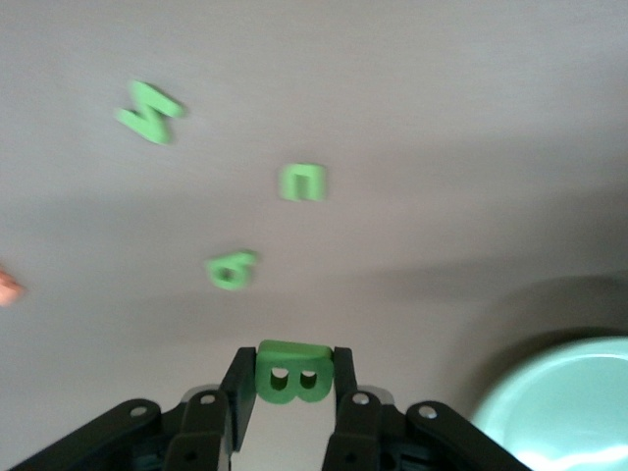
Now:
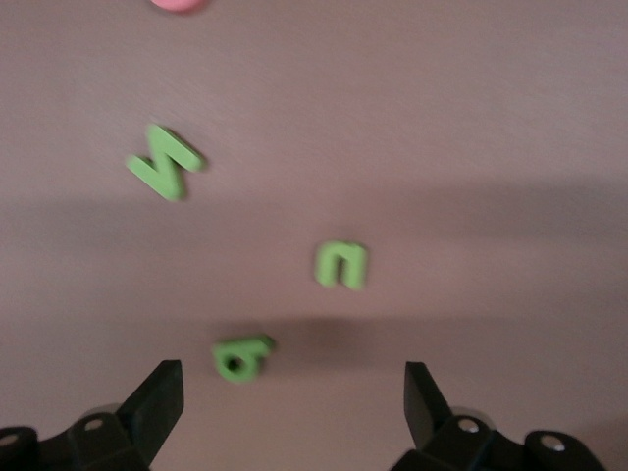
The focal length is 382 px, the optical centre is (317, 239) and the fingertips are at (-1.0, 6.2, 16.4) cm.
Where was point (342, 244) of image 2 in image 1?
[302, 165]
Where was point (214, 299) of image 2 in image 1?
[203, 224]
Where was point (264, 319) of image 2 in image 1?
[245, 235]
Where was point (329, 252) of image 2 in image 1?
[291, 173]
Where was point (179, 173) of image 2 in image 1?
[162, 120]
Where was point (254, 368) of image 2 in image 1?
[243, 276]
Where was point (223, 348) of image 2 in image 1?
[215, 263]
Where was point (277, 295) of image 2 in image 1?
[253, 214]
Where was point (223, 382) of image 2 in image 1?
[219, 290]
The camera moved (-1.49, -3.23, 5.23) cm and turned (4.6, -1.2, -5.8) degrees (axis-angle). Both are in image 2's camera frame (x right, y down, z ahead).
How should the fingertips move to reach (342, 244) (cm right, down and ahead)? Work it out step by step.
Match in image 1: (302, 165)
Lens distortion: small
Without the rotation = (302, 165) rotated by (-4.6, 1.2, 5.8) degrees = (316, 196)
Shift in y = 196 − 244 = -48 px
Pixels from centre = 196 − 239 = -43 px
Depth = (focal length × move down − pixels from centre × move ahead) / shift = (382 × (-3.23) − (-43) × 5.23) / (-48) = (-1233.86 − (-224.89)) / (-48) = -1008.97 / (-48) = 21.0 cm
Right of the camera = (x − centre x) × depth / focal length = (342 − 317) × 21.0 / 382 = 1.4 cm
Down from the camera = (y − centre y) × depth / focal length = (244 − 239) × 21.0 / 382 = 0.3 cm
From the fingertips = (right, down, depth) − fingertips = (1.4, 0.3, 21.0) − (-1.0, 6.2, 16.4) = (2.4, -5.9, 4.6) cm
Between the fingers? no
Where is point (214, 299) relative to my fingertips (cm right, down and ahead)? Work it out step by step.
Match in image 1: (203, 224)
Lens distortion: small
Without the rotation = (203, 224) rotated by (-4.6, 1.2, 5.8) degrees = (212, 244)
Shift in y = 244 − 299 = -55 px
Pixels from centre = 244 − 239 = 5 px
Depth = (focal length × move down − pixels from centre × move ahead) / shift = (382 × (-3.23) − 5 × 5.23) / (-55) = (-1233.86 − 26.15) / (-55) = -1260.01 / (-55) = 22.9 cm
Right of the camera = (x − centre x) × depth / focal length = (214 − 317) × 22.9 / 382 = -6.2 cm
Down from the camera = (y − centre y) × depth / focal length = (299 − 239) × 22.9 / 382 = 3.6 cm
From the fingertips = (right, down, depth) − fingertips = (-6.2, 3.6, 22.9) − (-1.0, 6.2, 16.4) = (-5.2, -2.6, 6.5) cm
Between the fingers? no
